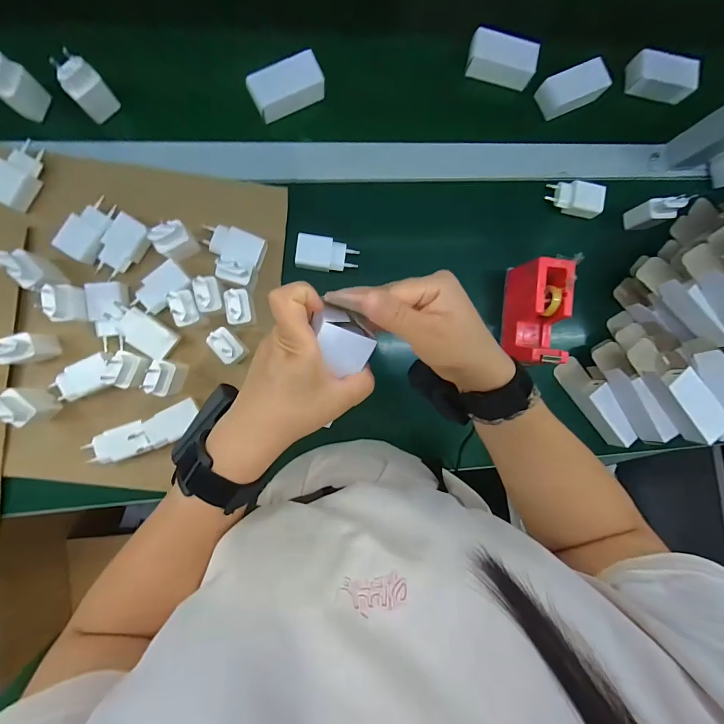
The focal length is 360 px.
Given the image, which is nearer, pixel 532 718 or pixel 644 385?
pixel 532 718

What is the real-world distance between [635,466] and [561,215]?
1.883 feet

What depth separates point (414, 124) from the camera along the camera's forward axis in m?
0.559

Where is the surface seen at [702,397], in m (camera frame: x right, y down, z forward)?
(0.393, 0.041, 0.414)

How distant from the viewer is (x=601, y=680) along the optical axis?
141 mm

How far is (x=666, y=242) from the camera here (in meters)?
0.532

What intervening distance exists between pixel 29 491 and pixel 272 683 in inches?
18.59

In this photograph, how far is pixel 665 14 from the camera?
1.004m

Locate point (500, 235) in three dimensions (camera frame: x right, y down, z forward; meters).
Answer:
(0.208, -0.189, 0.539)

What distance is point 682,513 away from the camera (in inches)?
25.69

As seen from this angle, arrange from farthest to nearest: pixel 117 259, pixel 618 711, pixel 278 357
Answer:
pixel 117 259, pixel 278 357, pixel 618 711

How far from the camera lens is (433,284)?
242mm

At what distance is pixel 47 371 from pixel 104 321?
10.2 cm

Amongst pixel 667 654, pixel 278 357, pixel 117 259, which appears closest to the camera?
pixel 667 654

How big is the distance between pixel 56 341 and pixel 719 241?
0.812 metres

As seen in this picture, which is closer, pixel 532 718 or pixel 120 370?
pixel 532 718

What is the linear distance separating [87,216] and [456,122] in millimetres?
524

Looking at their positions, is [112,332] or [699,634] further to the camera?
[112,332]

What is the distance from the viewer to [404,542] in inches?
8.45

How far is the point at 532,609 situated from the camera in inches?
6.44

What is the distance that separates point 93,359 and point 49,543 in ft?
1.593

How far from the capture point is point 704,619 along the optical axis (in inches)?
7.42

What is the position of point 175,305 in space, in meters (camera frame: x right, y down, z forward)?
(-0.206, -0.063, 0.396)
